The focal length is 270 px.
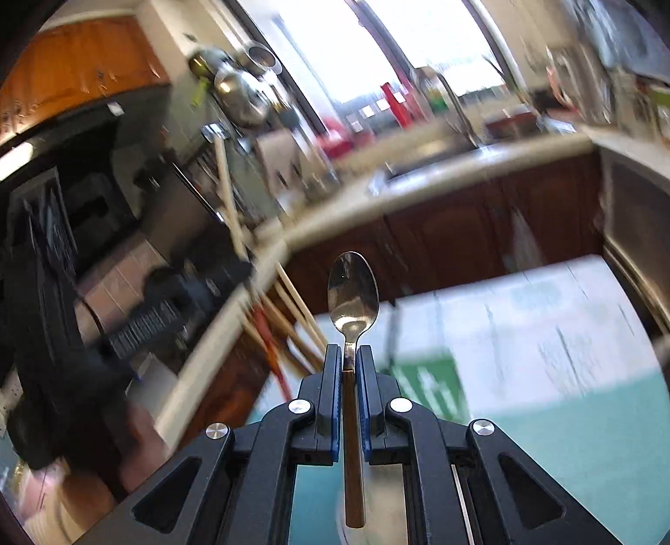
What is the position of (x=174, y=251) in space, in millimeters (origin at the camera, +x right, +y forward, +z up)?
(-677, 974, 98)

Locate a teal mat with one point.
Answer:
(574, 447)

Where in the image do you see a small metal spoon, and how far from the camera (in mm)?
(353, 295), 154 mm

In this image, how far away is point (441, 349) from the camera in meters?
0.384

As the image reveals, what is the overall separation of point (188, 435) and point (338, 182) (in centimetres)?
108.3

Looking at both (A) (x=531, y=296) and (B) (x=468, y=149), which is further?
(B) (x=468, y=149)

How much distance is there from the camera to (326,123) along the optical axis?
130.1 centimetres

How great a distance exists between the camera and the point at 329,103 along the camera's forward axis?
1322 millimetres

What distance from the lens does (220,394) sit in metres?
0.560

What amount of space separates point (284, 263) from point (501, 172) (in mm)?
766

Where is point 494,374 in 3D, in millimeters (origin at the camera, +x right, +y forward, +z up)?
(217, 296, -136)

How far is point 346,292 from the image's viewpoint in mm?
155

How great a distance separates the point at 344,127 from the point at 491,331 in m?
1.334

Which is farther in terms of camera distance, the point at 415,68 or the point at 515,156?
the point at 415,68

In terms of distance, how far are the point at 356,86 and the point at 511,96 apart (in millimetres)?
801

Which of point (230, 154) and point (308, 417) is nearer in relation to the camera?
point (308, 417)

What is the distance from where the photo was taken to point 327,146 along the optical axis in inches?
49.68

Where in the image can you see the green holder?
(430,386)

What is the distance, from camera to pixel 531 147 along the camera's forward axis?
0.565 m

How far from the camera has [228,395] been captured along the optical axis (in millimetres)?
580
